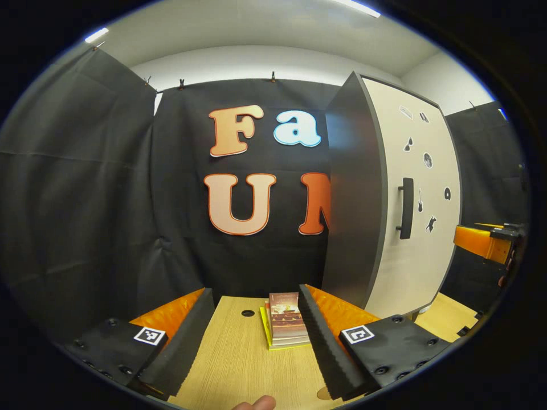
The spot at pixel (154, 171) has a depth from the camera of 29.1 inches.
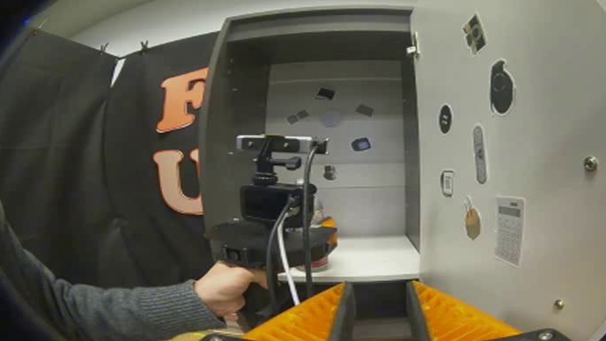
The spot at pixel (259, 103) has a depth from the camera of 31.4 inches.
